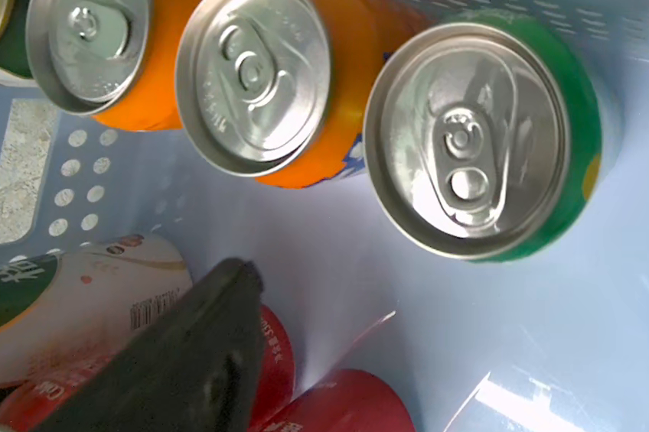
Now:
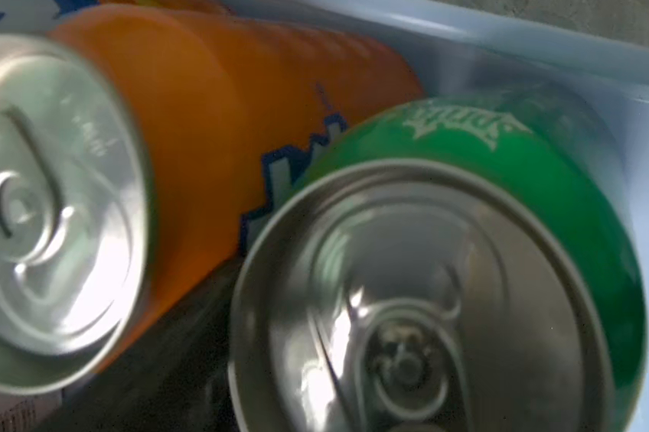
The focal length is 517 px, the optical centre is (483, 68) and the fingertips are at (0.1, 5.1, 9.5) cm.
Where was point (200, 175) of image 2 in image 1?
[355, 57]
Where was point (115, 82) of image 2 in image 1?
[312, 1]
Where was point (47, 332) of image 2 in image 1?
[258, 148]
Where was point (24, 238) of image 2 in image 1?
[254, 90]
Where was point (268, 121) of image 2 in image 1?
[384, 37]
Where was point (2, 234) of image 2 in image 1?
[242, 88]
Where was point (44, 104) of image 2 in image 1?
[267, 15]
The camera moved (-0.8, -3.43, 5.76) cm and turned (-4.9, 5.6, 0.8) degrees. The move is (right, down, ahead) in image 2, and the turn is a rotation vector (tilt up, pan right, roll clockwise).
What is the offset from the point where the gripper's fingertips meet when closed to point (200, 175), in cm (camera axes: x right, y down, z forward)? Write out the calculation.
Same point in image 1: (355, 57)
Lens distortion: small
With the camera's turn undone = (355, 57) rotated by (4.9, -5.6, -0.8) degrees = (299, 14)
Disparity in y = 14 − 175 = -161 px
Pixels from centre = 14 − 68 = -54 px
Depth = (focal length × move down − pixels from centre × move ahead) ÷ disparity = (517 × (-3.43) − (-54) × 5.76) ÷ (-161) = (-1773.31 − (-311.04)) ÷ (-161) = -1462.27 ÷ (-161) = 9.1 cm
Right of the camera = (x − centre x) × depth ÷ focal length = (200 − 483) × 9.1 ÷ 517 = -5.0 cm
Down from the camera = (y − centre y) × depth ÷ focal length = (175 − 68) × 9.1 ÷ 517 = 1.9 cm
Offset = (right, down, depth) − fingertips = (-5.0, 1.9, 9.1) − (0.1, 5.1, 9.5) = (-5.1, -3.2, -0.4) cm
Between the fingers? no
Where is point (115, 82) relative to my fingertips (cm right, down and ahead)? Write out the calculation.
Same point in image 1: (312, 1)
Lens distortion: small
With the camera's turn undone = (312, 1) rotated by (4.9, -5.6, -0.8) degrees = (249, -45)
Disparity in x = 249 − 115 = 134 px
Pixels from centre = 249 − 483 = -234 px
Depth = (focal length × move right − pixels from centre × move ahead) ÷ disparity = (517 × (-0.8) − (-234) × 5.76) ÷ 134 = (-413.6 − (-1347.84)) ÷ 134 = 934.24 ÷ 134 = 7.0 cm
Right of the camera = (x − centre x) × depth ÷ focal length = (115 − 483) × 7.0 ÷ 517 = -5.0 cm
Down from the camera = (y − centre y) × depth ÷ focal length = (82 − 68) × 7.0 ÷ 517 = 0.2 cm
Offset = (right, down, depth) − fingertips = (-5.0, 0.2, 7.0) − (0.1, 5.1, 9.5) = (-5.1, -4.9, -2.5) cm
Between the fingers? no
